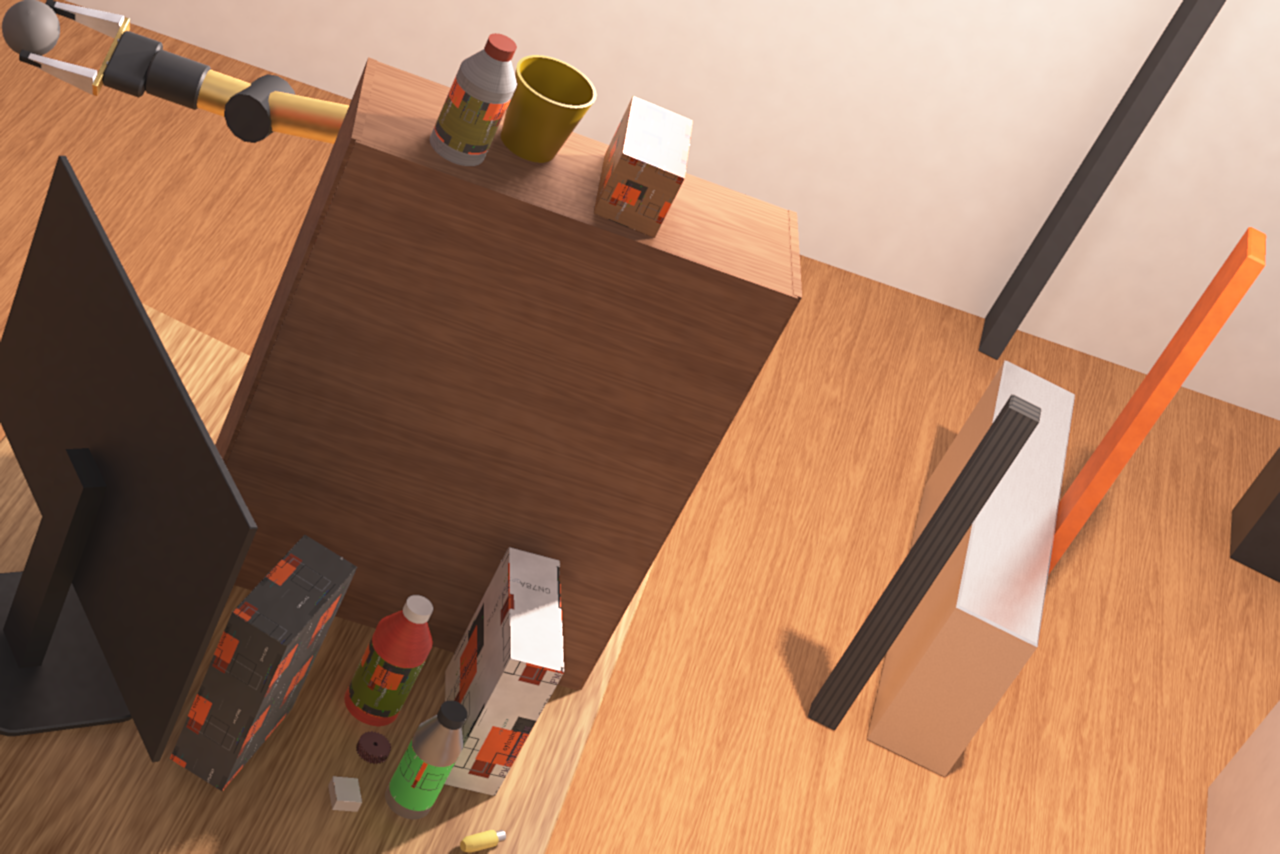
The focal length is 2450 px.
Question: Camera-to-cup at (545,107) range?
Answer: Around 8.2 feet

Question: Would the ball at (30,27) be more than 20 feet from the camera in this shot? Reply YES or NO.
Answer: NO

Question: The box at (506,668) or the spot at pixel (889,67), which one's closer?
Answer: The box at (506,668)

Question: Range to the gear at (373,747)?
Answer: Around 8.8 feet

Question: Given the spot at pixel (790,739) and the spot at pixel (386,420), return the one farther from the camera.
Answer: The spot at pixel (790,739)

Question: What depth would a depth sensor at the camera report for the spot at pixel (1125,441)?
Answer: Around 14.2 feet

